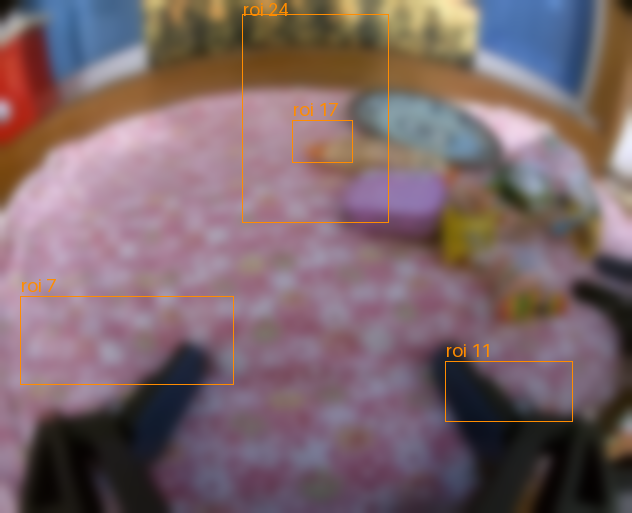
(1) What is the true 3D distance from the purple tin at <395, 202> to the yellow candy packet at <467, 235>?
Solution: about 4.3 cm
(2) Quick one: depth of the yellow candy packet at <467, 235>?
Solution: about 13.0 cm
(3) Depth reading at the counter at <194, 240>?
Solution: about 14.5 cm
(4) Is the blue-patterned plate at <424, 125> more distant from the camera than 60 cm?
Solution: no
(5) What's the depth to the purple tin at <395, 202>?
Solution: about 14.2 cm
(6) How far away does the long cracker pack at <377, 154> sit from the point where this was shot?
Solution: about 17.7 cm
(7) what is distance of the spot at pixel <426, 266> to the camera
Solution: about 13.7 cm
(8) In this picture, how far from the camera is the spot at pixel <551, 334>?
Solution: about 9.5 cm
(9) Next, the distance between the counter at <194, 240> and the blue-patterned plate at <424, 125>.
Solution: about 27.7 cm
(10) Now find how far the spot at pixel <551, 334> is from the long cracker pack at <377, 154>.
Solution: about 15.4 cm
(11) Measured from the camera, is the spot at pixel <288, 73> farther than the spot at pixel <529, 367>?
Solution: yes
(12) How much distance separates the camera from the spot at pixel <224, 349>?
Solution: about 10.4 cm
